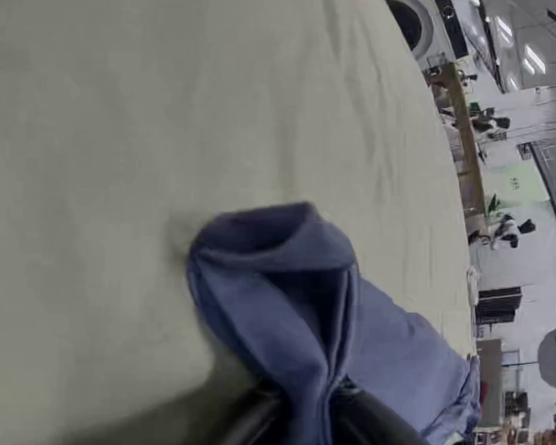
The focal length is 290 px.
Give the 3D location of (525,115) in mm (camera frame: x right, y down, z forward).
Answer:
(5586, -2590, 4802)

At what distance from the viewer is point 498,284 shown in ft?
13.562

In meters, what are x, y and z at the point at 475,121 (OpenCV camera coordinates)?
(3.051, -1.647, 3.743)

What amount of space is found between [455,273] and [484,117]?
464.2 centimetres

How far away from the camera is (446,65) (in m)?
1.321

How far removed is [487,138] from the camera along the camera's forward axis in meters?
3.705

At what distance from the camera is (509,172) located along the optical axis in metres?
4.441

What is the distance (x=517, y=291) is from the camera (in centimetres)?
391.1

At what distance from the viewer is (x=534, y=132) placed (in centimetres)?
494.8

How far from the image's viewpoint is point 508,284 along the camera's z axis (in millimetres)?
4022

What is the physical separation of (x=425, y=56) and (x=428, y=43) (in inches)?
3.37

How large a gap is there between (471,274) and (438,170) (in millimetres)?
401

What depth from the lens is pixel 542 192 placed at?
3.767m

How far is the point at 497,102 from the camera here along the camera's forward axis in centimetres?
516.3

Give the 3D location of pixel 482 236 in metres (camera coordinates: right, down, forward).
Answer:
(3.029, 0.169, 3.647)
